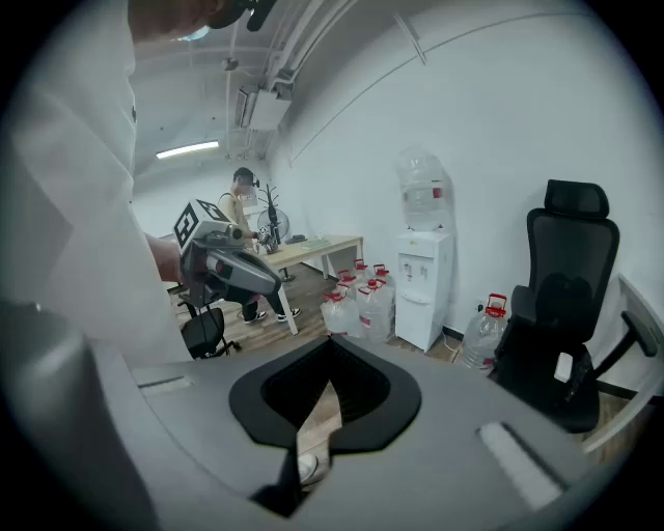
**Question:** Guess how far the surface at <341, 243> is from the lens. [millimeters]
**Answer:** about 1560 millimeters

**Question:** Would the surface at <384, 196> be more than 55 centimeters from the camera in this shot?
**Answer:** yes

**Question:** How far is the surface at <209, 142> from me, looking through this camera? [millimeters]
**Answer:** about 2051 millimeters

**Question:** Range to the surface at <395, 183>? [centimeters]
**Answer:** about 116.0 centimeters

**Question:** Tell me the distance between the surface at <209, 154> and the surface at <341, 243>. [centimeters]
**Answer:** about 415.0 centimeters

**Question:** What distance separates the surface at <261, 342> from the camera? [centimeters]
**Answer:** about 133.1 centimeters

